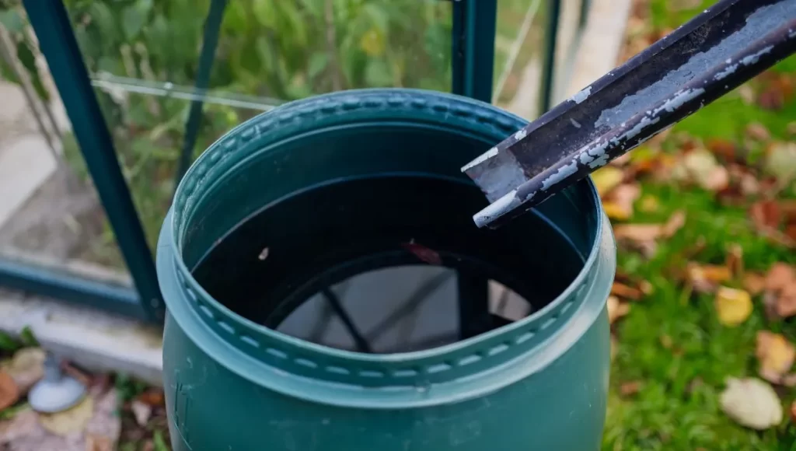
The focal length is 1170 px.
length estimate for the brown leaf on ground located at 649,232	0.11 metres
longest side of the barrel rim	0.44 metres
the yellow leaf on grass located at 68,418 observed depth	1.78 metres
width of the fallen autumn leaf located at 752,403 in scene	0.07 metres
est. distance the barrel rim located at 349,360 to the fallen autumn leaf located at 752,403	0.82 metres
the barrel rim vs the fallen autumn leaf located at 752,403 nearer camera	the barrel rim
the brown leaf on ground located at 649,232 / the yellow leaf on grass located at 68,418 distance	0.97 metres
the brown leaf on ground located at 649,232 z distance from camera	1.92 metres
